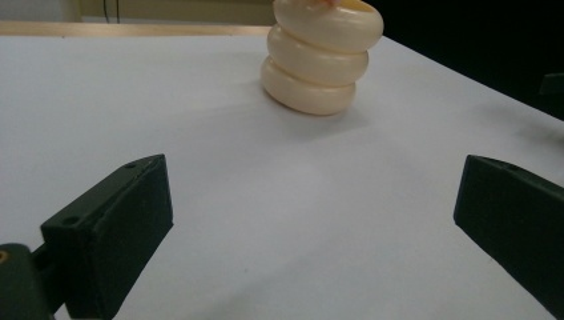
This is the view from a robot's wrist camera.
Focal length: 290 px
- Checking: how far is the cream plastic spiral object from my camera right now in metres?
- about 0.248 metres
